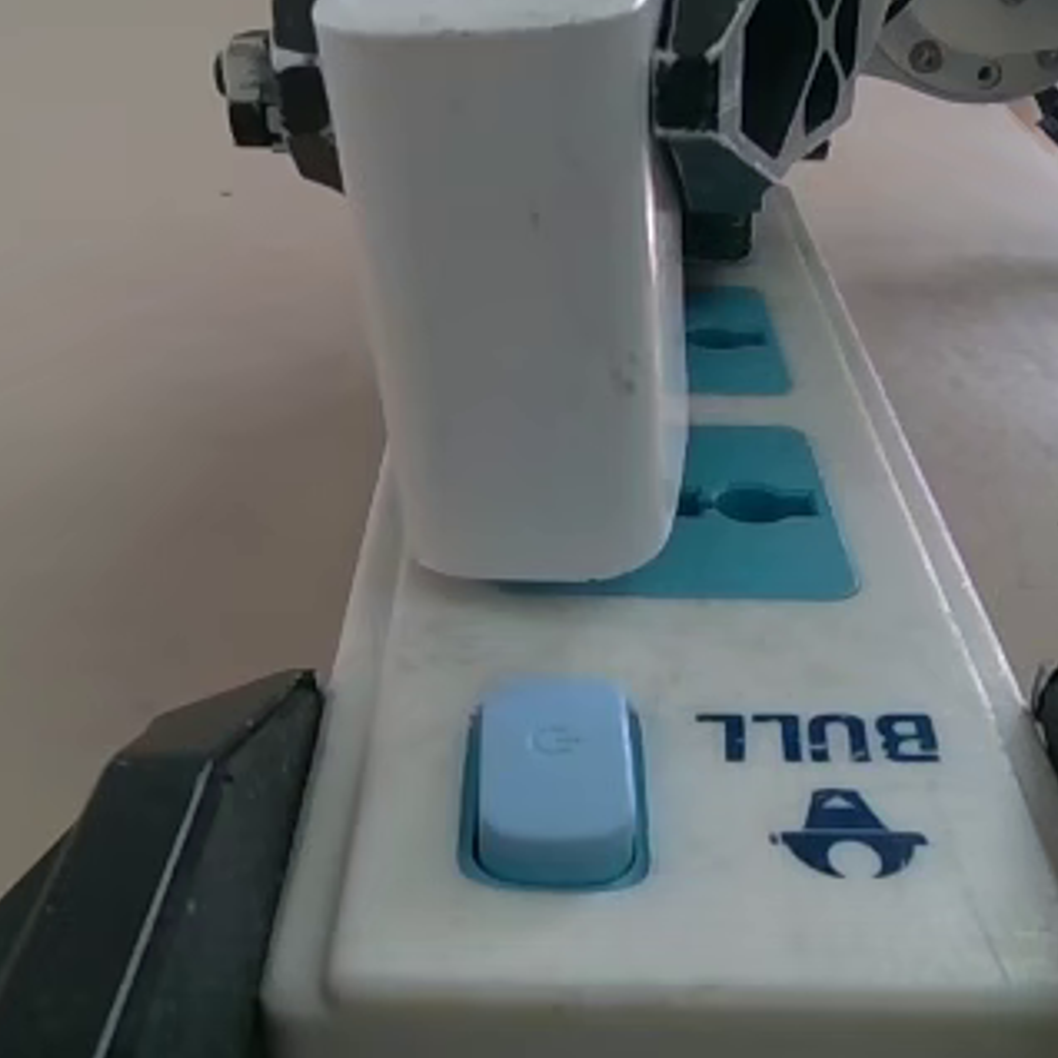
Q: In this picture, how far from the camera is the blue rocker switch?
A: 0.091 meters
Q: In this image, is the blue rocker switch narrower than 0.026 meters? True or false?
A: true
